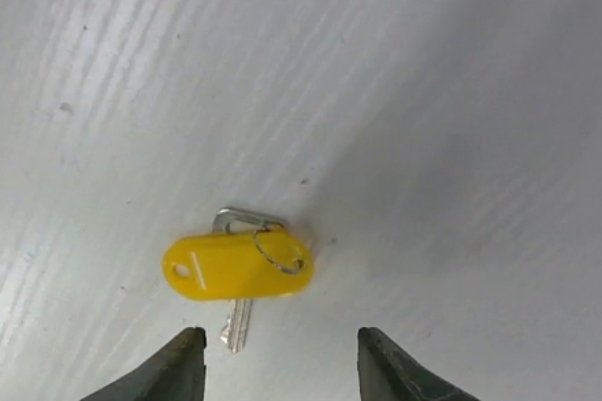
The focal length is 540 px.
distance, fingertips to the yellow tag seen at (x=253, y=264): 0.9 in.
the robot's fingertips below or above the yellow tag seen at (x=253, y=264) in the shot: Below.
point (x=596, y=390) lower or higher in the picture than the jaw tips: Lower.
